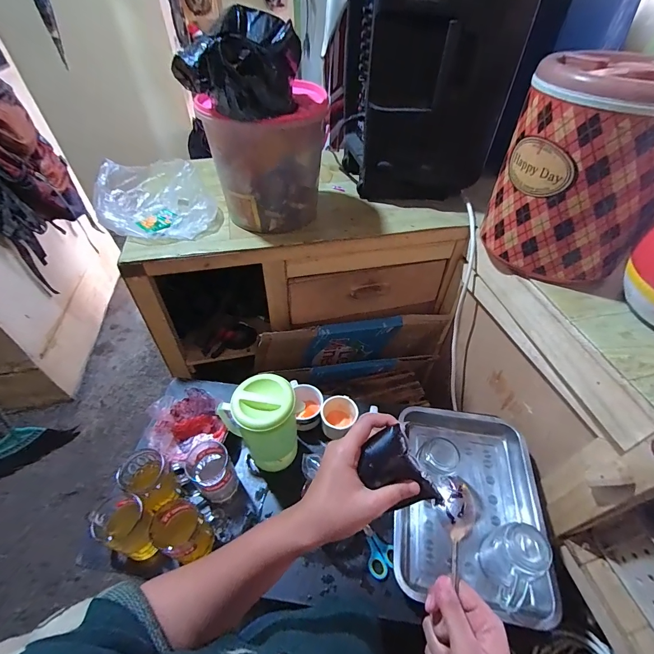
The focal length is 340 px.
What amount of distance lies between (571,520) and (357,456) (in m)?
0.564

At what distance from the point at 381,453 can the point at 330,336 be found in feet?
1.817

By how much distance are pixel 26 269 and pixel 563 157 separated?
2.099 meters

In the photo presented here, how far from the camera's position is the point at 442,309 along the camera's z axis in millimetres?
1026

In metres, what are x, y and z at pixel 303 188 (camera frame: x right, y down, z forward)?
(-0.053, -0.308, 0.769)

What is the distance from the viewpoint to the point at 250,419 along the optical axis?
1.883ft

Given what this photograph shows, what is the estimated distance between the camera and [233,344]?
100.3 centimetres

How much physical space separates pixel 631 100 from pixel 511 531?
2.245ft

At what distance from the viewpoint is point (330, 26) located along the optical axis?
1112 millimetres

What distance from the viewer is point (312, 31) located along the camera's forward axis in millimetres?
1329

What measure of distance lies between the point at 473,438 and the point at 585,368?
0.938 feet

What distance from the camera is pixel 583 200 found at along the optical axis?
21.77 inches

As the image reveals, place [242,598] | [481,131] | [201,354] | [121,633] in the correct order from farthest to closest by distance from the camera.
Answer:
[201,354] → [481,131] → [242,598] → [121,633]

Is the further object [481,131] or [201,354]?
[201,354]

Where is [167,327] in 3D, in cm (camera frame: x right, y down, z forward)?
(-40.2, 0.2, 86.6)

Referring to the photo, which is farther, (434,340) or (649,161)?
(434,340)

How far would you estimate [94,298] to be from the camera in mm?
2036

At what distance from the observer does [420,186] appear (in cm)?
86.5

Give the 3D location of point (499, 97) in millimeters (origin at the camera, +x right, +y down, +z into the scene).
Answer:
(368, -490, 734)

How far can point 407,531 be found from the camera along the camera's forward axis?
2.067 ft

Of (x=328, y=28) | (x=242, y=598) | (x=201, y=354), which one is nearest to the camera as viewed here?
(x=242, y=598)

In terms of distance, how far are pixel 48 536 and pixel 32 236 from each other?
128.4 cm

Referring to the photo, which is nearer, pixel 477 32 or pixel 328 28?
pixel 477 32
